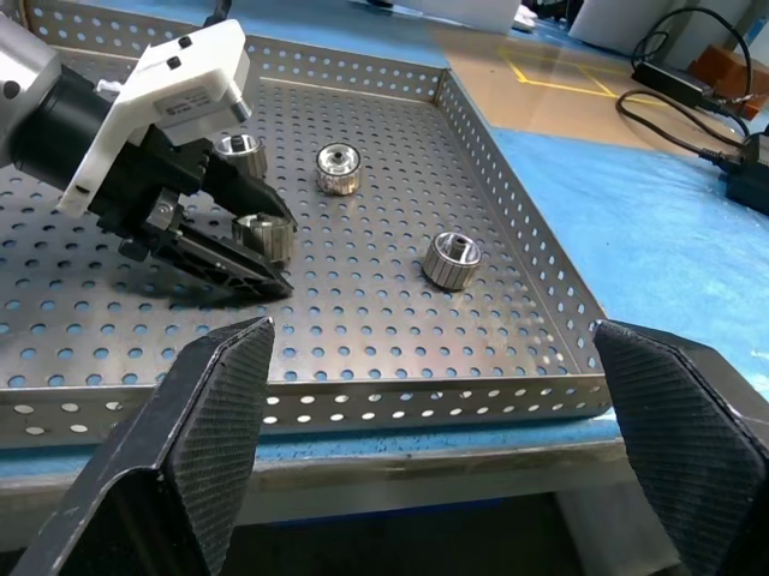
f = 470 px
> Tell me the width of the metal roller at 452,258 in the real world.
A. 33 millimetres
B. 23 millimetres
A
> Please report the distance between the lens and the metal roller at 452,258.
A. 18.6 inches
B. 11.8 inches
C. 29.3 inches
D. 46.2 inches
B
